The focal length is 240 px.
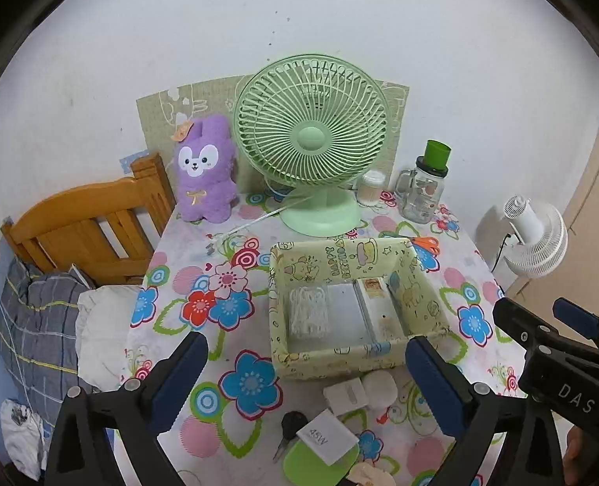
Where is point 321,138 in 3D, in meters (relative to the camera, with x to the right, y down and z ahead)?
(0.028, -0.136, 0.292)

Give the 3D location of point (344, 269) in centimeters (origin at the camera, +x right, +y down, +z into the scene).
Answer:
(6.6, 3.9, 35.3)

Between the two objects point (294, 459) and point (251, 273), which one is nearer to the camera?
point (294, 459)

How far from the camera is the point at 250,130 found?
309 mm

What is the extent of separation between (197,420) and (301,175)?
14.81 inches

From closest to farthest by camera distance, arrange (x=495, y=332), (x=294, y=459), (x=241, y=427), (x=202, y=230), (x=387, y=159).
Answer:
(x=294, y=459)
(x=241, y=427)
(x=495, y=332)
(x=202, y=230)
(x=387, y=159)

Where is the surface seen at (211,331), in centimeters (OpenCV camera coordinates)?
(-13.3, 13.0, 32.4)

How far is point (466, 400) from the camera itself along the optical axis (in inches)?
2.04

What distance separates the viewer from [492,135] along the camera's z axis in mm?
491

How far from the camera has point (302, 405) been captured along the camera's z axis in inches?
9.93

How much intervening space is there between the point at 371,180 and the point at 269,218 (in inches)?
9.47

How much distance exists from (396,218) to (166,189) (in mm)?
556

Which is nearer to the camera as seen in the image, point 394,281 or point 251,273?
point 394,281

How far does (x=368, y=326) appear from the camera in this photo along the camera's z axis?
0.309 meters

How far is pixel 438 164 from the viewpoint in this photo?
0.415 metres

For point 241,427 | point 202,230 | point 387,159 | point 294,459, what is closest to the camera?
point 294,459

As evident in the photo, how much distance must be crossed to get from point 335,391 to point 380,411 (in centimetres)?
7.4

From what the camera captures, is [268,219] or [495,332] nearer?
[495,332]

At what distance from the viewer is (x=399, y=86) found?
42.5 cm

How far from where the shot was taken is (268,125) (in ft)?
0.959

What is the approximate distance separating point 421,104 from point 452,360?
21.48 inches

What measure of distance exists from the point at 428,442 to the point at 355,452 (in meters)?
0.106

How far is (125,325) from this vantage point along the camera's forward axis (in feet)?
1.242
